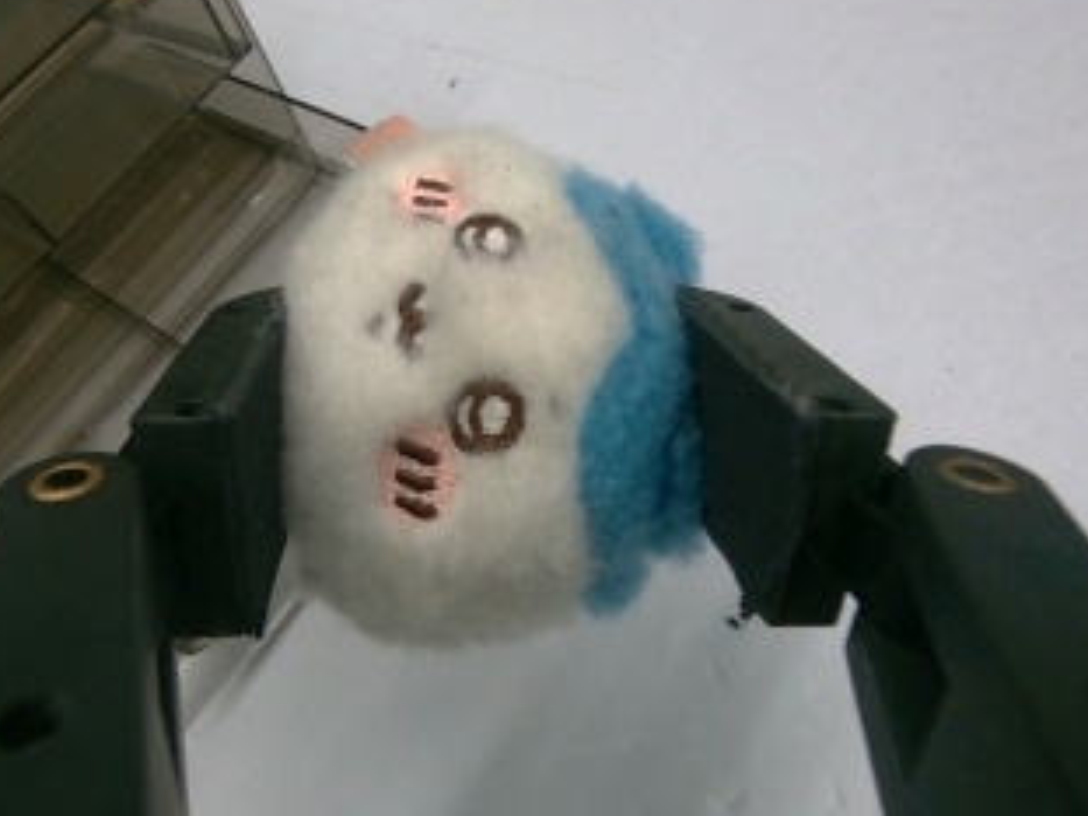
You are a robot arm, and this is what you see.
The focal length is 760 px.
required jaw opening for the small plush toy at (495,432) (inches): 1.8
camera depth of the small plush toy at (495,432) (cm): 7.8
